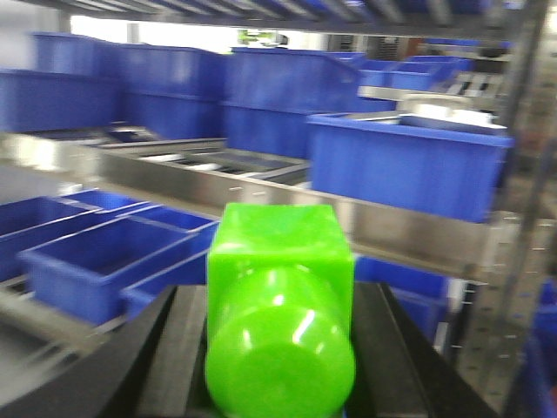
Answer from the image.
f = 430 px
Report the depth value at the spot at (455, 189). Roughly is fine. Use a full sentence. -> The camera is separated from the spot at (455, 189) by 752 mm.
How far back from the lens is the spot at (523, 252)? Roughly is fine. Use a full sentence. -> Judging by eye, the spot at (523, 252) is 768 mm from the camera.
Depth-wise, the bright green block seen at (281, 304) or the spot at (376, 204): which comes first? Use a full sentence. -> In this photo, of the bright green block seen at (281, 304) and the spot at (376, 204), the one closer to the camera is the bright green block seen at (281, 304).
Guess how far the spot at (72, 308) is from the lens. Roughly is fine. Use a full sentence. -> The z-distance from the camera to the spot at (72, 308) is 1360 mm.
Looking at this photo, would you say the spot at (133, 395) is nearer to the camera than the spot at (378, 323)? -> Yes
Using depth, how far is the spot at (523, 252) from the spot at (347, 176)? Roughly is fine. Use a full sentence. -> The Euclidean distance from the spot at (523, 252) to the spot at (347, 176) measures 335 mm.
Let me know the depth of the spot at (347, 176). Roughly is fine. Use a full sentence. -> Looking through the camera, the spot at (347, 176) is about 852 mm away.
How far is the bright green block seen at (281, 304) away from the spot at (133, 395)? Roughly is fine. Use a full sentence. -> The real-world distance between the bright green block seen at (281, 304) and the spot at (133, 395) is approximately 32 mm.
